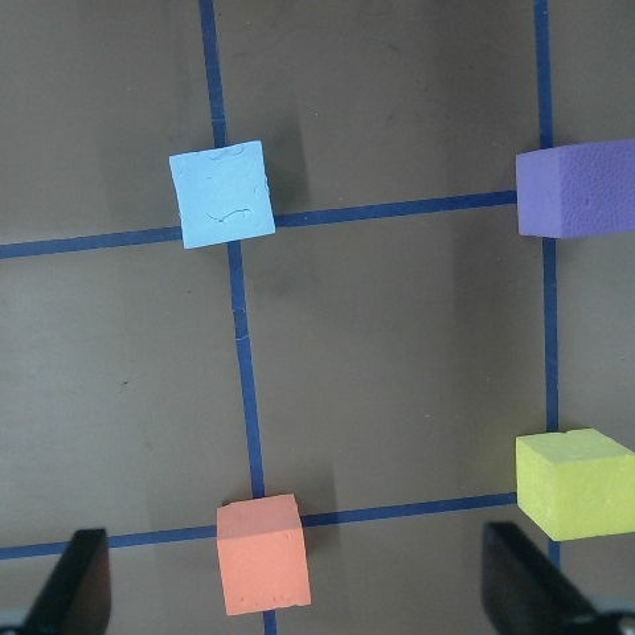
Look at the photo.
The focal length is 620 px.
Splitting the picture with one vertical line so the yellow block at (576, 484) and the orange block at (261, 553) land on different sides, which side gets the yellow block at (576, 484): left or right? right
After the orange block at (261, 553) and the yellow block at (576, 484) trade places, the orange block at (261, 553) ends up on which side of where it started in the image, left or right? right
Splitting the image down the middle and listing items per half, on which half's list, right or left, does the purple block at (584, 191) not appear? left
